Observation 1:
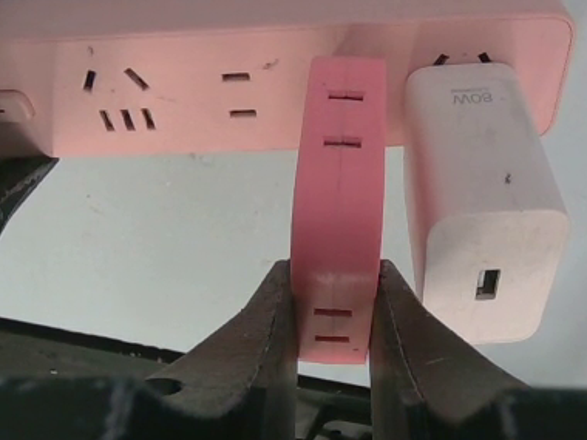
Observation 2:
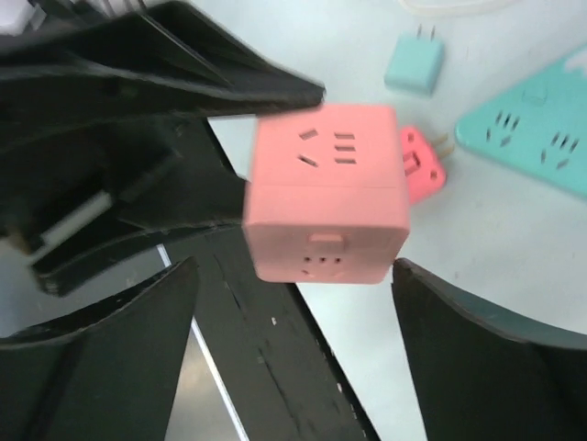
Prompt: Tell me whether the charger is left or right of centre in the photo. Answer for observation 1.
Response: right

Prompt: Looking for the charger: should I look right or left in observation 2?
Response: right

